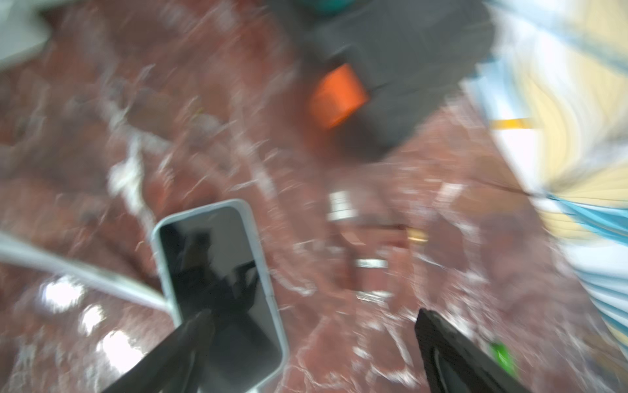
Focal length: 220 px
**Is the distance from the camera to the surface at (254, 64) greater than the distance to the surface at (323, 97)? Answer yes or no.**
Yes.

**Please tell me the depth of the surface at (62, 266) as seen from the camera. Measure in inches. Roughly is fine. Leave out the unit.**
7

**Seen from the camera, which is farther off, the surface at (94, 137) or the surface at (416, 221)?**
surface at (416, 221)

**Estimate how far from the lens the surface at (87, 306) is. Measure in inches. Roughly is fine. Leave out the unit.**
7

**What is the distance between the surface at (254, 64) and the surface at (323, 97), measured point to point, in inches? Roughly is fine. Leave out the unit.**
4

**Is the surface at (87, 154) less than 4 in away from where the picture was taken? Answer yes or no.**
No.

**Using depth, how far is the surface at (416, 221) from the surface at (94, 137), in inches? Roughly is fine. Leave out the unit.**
14

